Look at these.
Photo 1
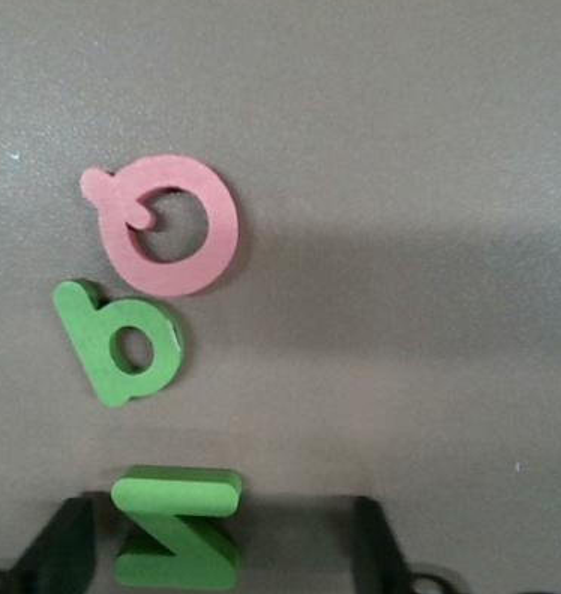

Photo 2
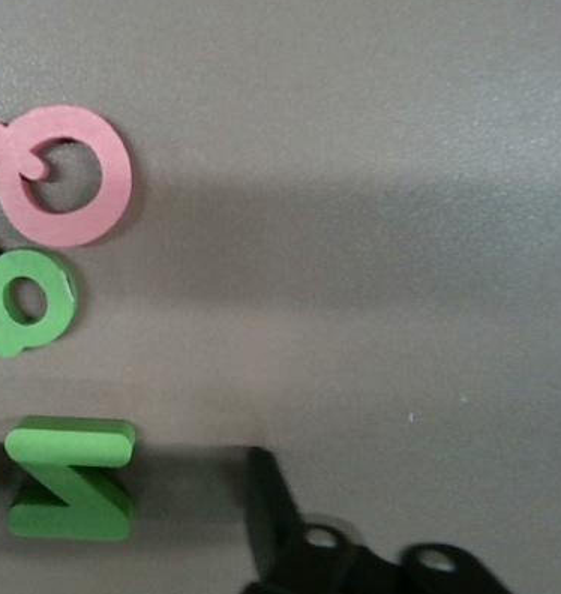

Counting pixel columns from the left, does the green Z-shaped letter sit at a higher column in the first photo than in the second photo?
yes
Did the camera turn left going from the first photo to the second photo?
no
